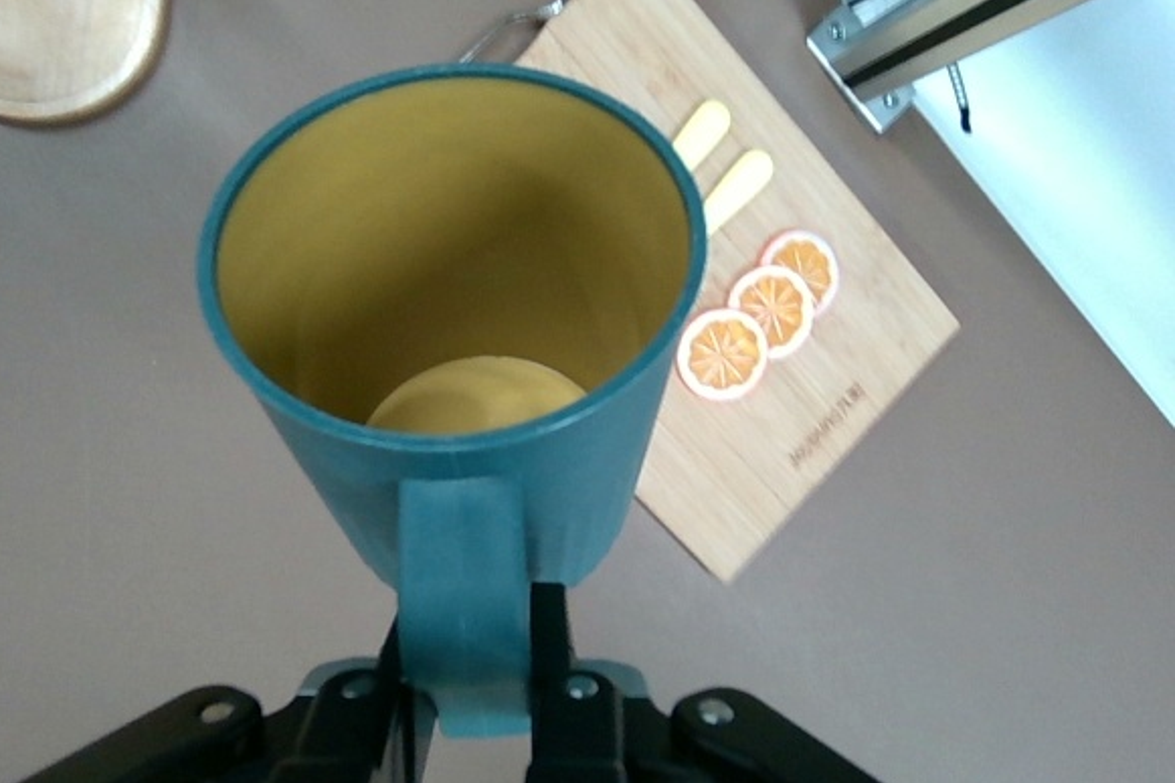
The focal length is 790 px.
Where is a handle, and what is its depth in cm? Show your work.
Position in the image: (462, 547)
Edges: (398, 608), (528, 607)
Span in pixels = sqrt((528 - 398)**2 + (608 - 607)**2) = 130 px
Real span ~ 1.9 cm
Depth = focal length * real span / span in pixels = 790 * 1.9 / 130 = 11.5 cm
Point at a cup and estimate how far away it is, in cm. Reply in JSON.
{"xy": [454, 257], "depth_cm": 18.6}
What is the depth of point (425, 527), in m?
0.11
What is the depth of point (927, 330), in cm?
52.4
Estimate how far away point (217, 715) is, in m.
0.11
